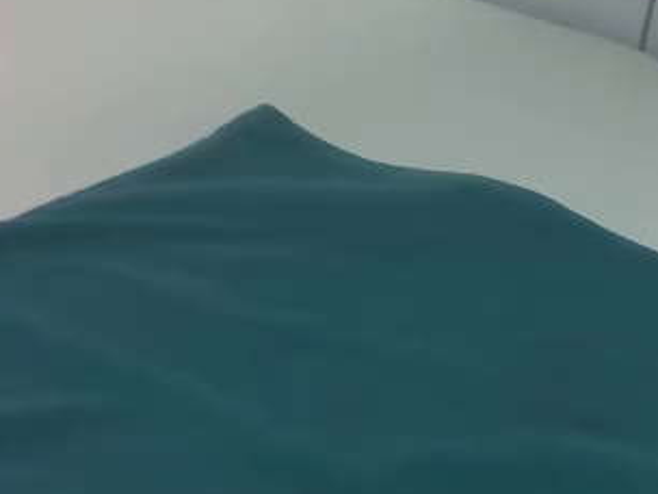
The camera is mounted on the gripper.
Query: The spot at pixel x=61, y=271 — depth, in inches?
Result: Approx. 21.6 inches.
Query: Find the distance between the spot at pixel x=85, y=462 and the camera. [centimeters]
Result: Approx. 43.5 centimeters.
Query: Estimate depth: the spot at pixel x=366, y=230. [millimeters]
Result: Approx. 607 millimeters.
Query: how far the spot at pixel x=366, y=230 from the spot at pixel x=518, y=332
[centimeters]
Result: Approx. 10.2 centimeters.
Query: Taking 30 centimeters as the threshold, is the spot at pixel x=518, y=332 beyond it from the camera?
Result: Yes.
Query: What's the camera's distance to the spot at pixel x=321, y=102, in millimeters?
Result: Approx. 761 millimeters.
